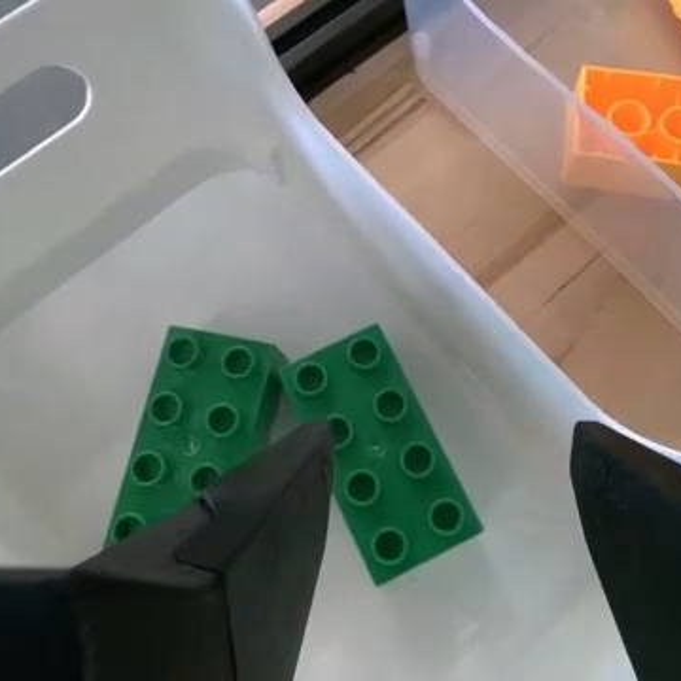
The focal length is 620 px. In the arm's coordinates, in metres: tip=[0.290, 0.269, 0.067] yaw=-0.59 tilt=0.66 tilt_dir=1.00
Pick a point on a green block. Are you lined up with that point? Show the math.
Green block: pixel (400, 494)
Where the gripper would land if lowered vertically: (451, 482)
Error right in the image ≈ -0.014 m
Error up in the image ≈ -0.003 m
Image right, in the arm's axes = (cos(yaw), sin(yaw)) = (cos(-0.59), sin(-0.59)) = (0.831, -0.556)
Image up, in the arm's axes = (-sin(yaw), cos(yaw)) = (0.556, 0.831)
Move = error right · image right + error up · image up = -0.014 · (0.831, -0.556) + (-0.003) · (0.556, 0.831) = (-0.013, 0.005) m
New position = tip + move = (0.290, 0.269) + (-0.013, 0.005) = (0.277, 0.274) m
Distance to move = √((-0.013)² + 0.005²) = 0.014 m
Lined up (within 0.02 m)? 0.014 < 0.02, so yes
